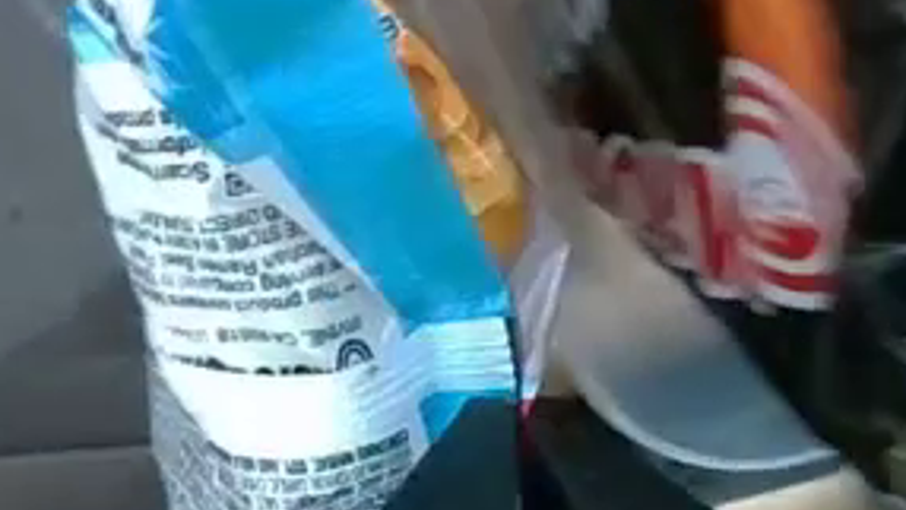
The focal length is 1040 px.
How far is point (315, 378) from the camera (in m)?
0.111
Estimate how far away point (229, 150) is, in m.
0.106
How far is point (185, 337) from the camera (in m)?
0.115
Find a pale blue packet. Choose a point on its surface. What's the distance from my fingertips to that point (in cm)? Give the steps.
Where the fingertips would meet: at (525, 433), depth ≈ 10.9 cm
Pale blue packet: at (267, 226), depth ≈ 10.8 cm
Forward = object depth - fingertip depth = 10.8 - 10.9 = -0.1 cm
Right of the fingertips ≈ -2.7 cm
Down from the fingertips ≈ -2.2 cm
Total distance = sqrt(forward^2 + right^2 + down^2) = sqrt((-0.1)^2 + (-2.7)^2 + (-2.2)^2) = 3.5 cm
